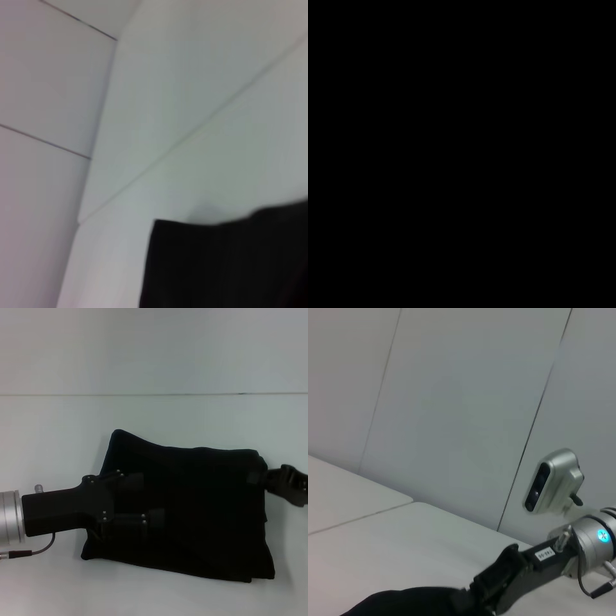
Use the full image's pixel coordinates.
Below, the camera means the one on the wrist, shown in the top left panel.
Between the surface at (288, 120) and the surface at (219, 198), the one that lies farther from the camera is the surface at (219, 198).
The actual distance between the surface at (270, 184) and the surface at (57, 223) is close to 64.7 cm.
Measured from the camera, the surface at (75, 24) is 110.0 cm away.
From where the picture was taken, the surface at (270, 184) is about 32.1 cm away.
